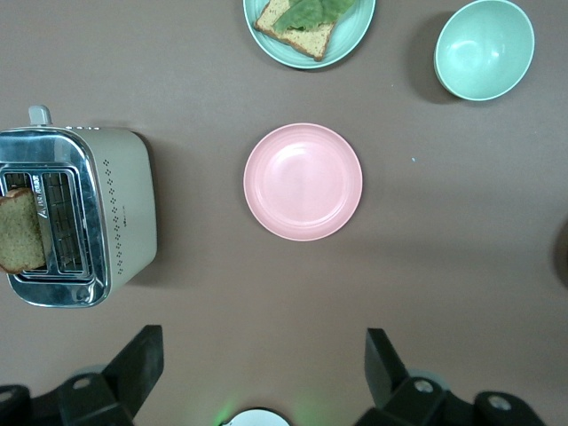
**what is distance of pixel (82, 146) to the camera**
Around 437 mm

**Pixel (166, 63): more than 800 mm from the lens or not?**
No

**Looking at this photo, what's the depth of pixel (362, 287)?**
Around 635 mm

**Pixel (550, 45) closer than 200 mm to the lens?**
No

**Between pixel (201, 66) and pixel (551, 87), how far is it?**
Around 562 mm

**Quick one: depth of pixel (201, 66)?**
Around 569 mm

